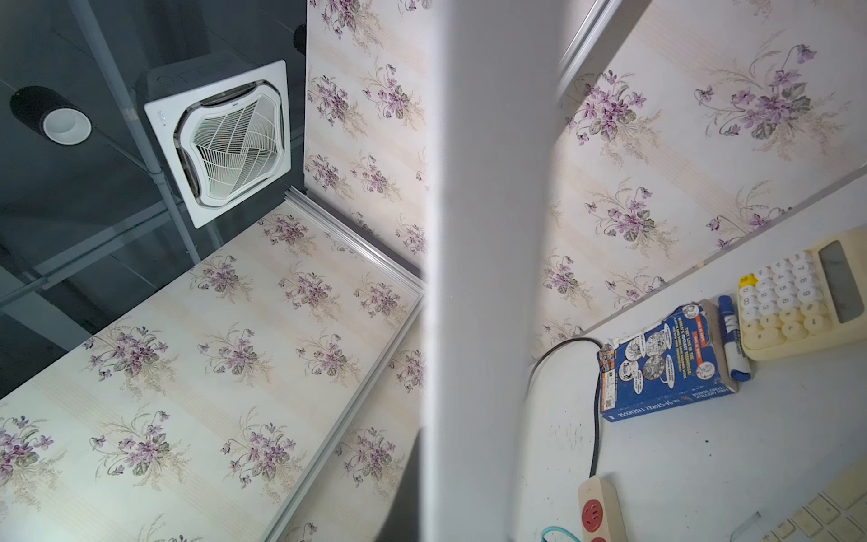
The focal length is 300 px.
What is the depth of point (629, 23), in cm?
45.8
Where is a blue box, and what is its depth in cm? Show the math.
Pixel: (664, 367)
Opposite edges: (602, 376), (723, 345)
Size in pixels = √((723 - 602)² + (376 - 345)²) = 125 px
True size ≈ 18.9 cm
Depth = focal length · true size / size in pixels = 300 · 18.9 / 125 = 45.4 cm
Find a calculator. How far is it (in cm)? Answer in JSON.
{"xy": [775, 294], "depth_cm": 36.8}
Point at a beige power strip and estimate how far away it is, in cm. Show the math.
Pixel: (594, 514)
Opposite edges: (581, 511), (620, 508)
Size in pixels = √((620 - 581)² + (511 - 508)²) = 39 px
True size ≈ 5.0 cm
Depth = focal length · true size / size in pixels = 300 · 5.0 / 39 = 38.5 cm
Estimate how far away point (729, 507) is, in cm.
31.2
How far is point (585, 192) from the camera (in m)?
0.635
